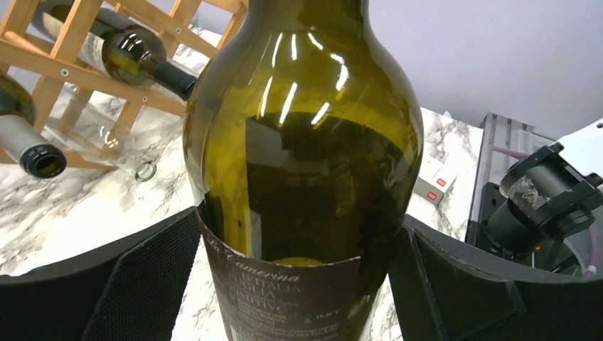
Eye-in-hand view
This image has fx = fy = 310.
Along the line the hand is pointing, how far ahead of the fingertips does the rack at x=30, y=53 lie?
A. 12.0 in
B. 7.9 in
B
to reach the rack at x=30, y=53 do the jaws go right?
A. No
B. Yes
A
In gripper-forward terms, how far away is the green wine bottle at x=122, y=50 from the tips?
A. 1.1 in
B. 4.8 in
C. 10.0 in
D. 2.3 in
C
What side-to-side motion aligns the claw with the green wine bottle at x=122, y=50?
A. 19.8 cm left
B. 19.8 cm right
A
